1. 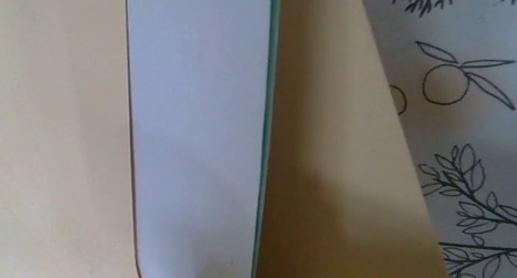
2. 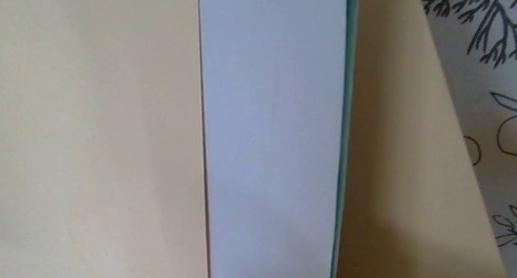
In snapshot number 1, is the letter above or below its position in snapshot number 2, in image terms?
above
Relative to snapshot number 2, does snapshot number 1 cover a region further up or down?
down
